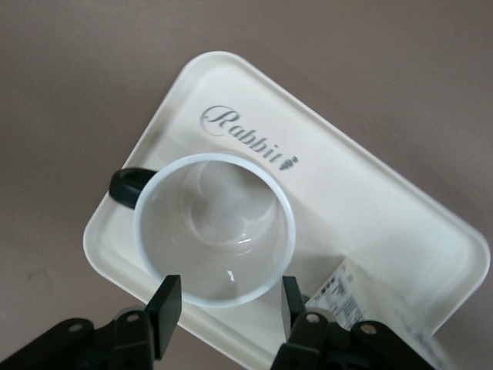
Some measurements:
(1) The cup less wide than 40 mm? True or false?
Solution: False.
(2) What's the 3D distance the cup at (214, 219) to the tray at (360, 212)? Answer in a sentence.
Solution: The distance of the cup at (214, 219) from the tray at (360, 212) is about 126 mm.
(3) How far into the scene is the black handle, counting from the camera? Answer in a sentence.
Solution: From the lens, the black handle is about 196 mm away.
